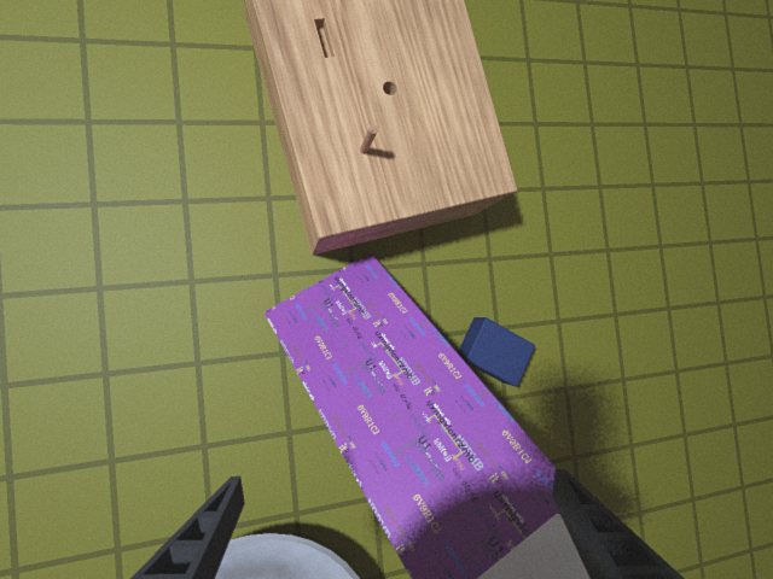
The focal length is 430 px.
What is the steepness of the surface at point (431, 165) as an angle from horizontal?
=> Approx. 0 degrees
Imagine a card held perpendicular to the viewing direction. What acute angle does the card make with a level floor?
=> Approx. 14 degrees
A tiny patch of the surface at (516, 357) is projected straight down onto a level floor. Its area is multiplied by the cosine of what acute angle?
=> Approx. 0 degrees
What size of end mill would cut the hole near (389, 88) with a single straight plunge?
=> Approx. 0.008 m
